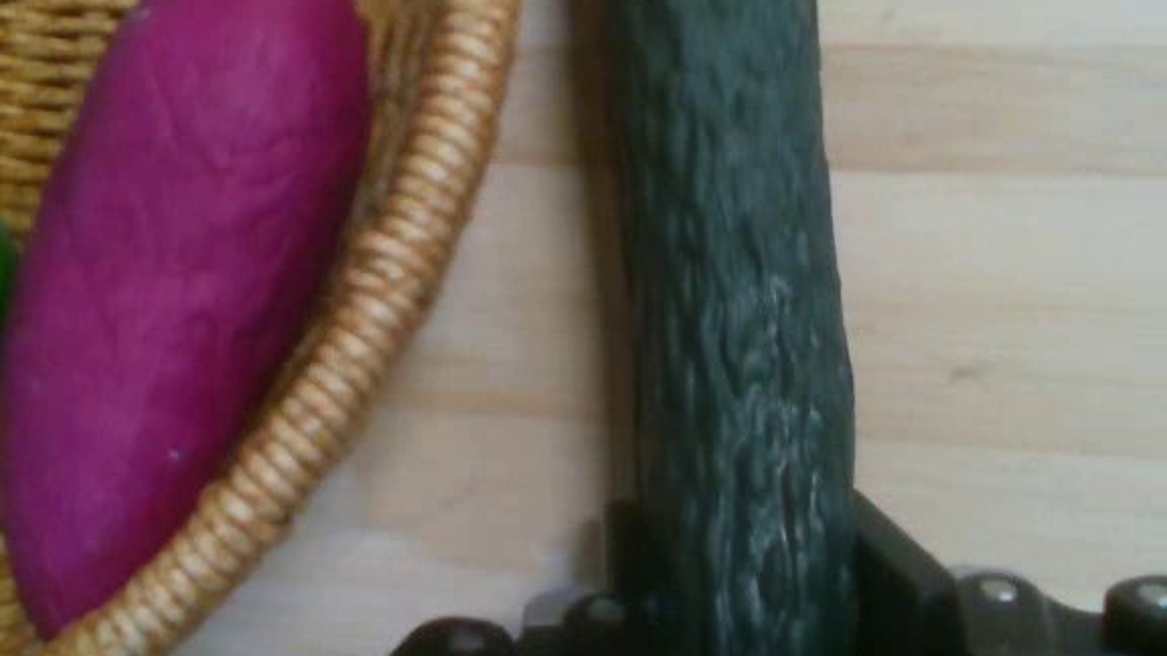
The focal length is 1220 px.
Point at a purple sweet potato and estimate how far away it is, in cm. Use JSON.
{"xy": [177, 282], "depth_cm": 18.5}
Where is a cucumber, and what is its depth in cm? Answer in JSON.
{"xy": [732, 282], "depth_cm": 16.7}
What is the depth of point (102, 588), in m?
0.178
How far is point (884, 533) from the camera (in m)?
0.161
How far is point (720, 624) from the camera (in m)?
0.157
